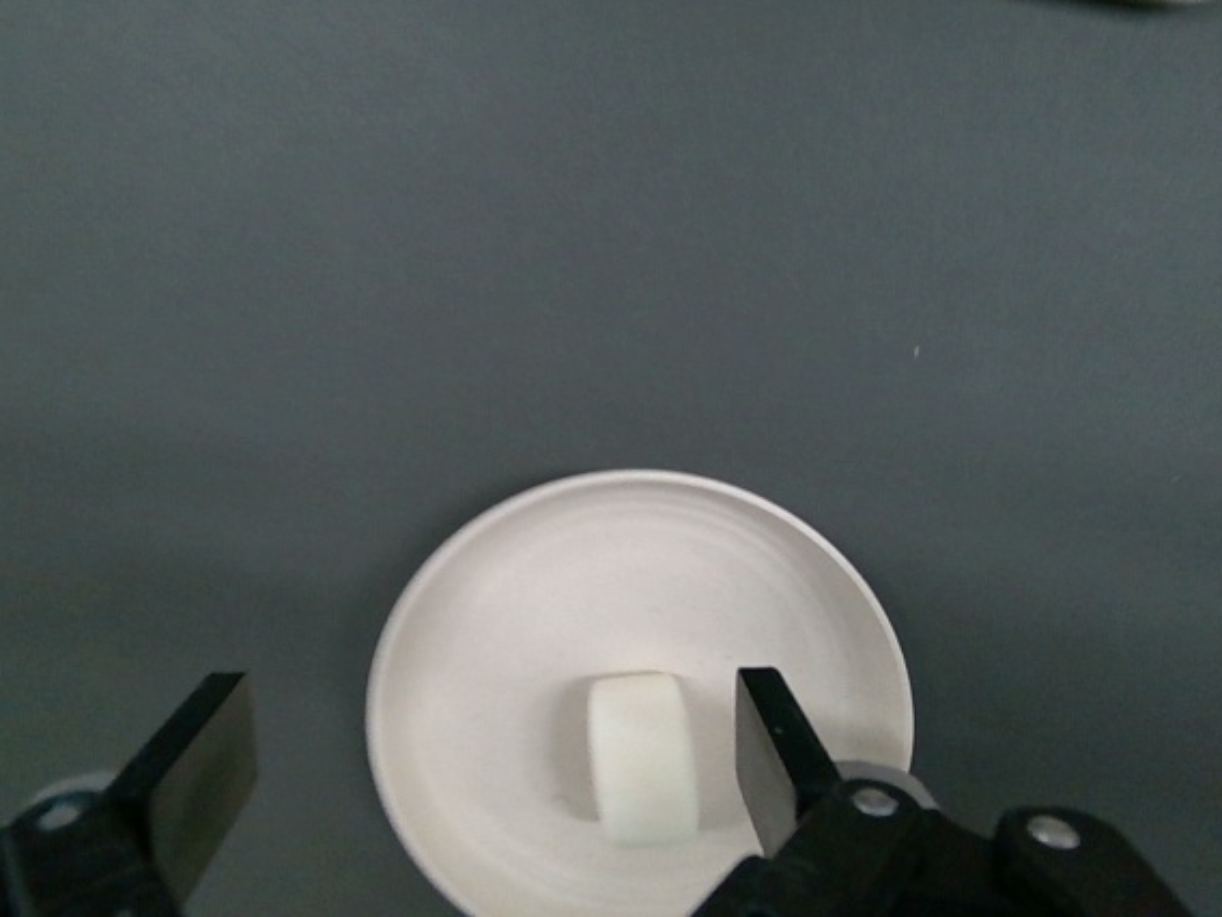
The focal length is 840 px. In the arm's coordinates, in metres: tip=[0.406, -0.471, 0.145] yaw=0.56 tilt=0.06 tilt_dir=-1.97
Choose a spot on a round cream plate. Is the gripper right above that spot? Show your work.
Round cream plate: at (502, 573)
Where the gripper would land: (544, 530)
Gap right in the image ≈ -0.016 m
Gap up in the image ≈ -0.016 m
Image right, in the arm's axes = (cos(yaw), sin(yaw)) = (cos(0.56), sin(0.56)) = (0.847, 0.531)
Image up, in the arm's axes = (-sin(yaw), cos(yaw)) = (-0.531, 0.847)
Move = gap right × image right + gap up × image up = -0.016 × (0.847, 0.531) + (-0.016) × (-0.531, 0.847) = (-0.005, -0.022) m
Target = tip + move = (0.406, -0.471) + (-0.005, -0.022) = (0.401, -0.493) m
Distance to move = √((-0.005)² + (-0.022)²) = 0.023 m
Lined up (within 0.02 m)? 0.023 ≥ 0.02, so no
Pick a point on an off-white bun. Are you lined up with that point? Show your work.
Off-white bun: at (640, 758)
Where the gripper would land: (544, 530)
Gap right in the image ≈ 0.035 m
Gap up in the image ≈ -0.084 m
Image right, in the arm's axes = (cos(yaw), sin(yaw)) = (cos(0.56), sin(0.56)) = (0.847, 0.531)
Image up, in the arm's axes = (-sin(yaw), cos(yaw)) = (-0.531, 0.847)
Move = gap right × image right + gap up × image up = 0.035 × (0.847, 0.531) + (-0.084) × (-0.531, 0.847) = (0.074, -0.053) m
Target = tip + move = (0.406, -0.471) + (0.074, -0.053) = (0.480, -0.524) m
Distance to move = √(0.074² + (-0.053)²) = 0.091 m
Lined up (within 0.02 m)? 0.091 ≥ 0.02, so no
